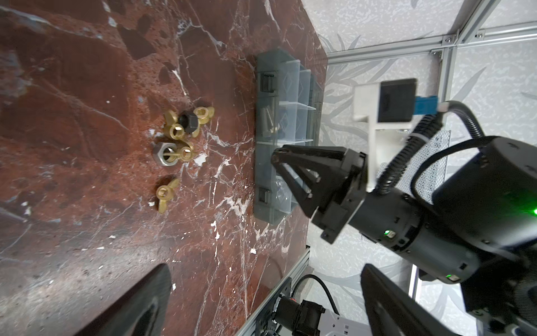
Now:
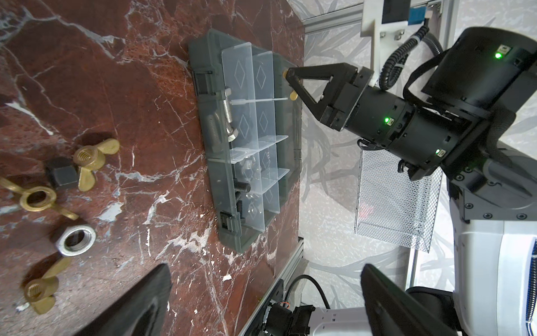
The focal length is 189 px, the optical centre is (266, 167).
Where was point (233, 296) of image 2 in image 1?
[254, 271]
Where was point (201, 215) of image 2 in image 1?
[245, 186]
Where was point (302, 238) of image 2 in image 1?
[309, 247]
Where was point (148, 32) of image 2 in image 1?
[238, 43]
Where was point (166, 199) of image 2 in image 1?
[228, 163]
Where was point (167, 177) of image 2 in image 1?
[232, 147]
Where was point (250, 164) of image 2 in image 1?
hidden
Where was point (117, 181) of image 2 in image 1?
[207, 138]
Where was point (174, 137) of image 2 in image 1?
[240, 118]
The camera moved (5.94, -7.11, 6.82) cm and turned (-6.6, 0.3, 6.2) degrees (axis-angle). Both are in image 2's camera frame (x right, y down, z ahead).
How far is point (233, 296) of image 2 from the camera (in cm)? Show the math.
In image 1: (254, 271)
Lens distortion: small, but non-square pixels can throw off triangulation
Depth ≈ 37.9 cm
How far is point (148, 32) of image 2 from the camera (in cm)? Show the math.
In image 1: (238, 43)
Lens distortion: small, but non-square pixels can throw off triangulation
Depth ≈ 20.0 cm
